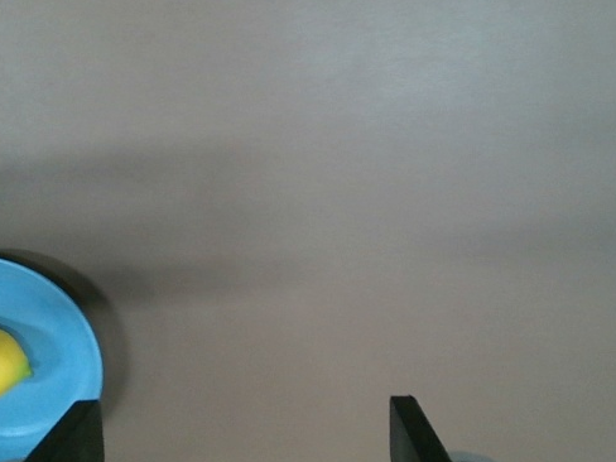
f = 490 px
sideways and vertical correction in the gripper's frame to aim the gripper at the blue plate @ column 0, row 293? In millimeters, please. It's 225 millimeters left and 26 millimeters down.
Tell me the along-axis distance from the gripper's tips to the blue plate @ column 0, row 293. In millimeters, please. Close to 251 millimeters.
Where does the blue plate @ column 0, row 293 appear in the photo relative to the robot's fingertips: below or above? The blue plate @ column 0, row 293 appears above the robot's fingertips in the photo.
